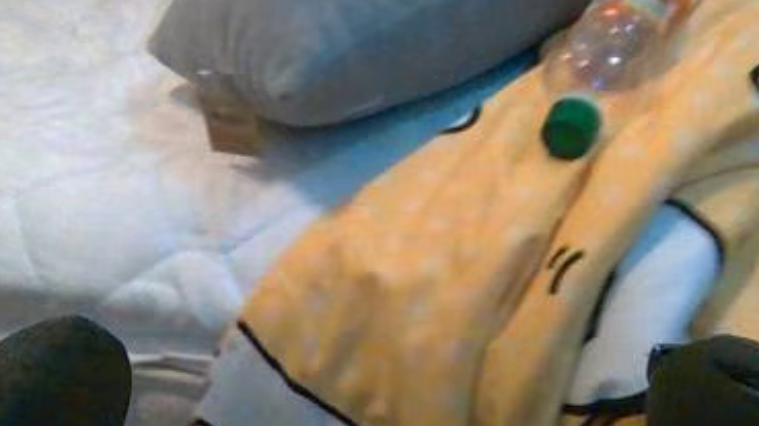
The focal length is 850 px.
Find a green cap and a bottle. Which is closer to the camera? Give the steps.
Green cap: at (572, 124), depth ≈ 45.3 cm
Bottle: at (599, 58), depth ≈ 50.3 cm
Compare the depths: 45.3 < 50.3
Closer to the camera: green cap
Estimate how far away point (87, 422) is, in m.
0.091
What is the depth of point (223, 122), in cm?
59.0
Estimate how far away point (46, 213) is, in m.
0.642
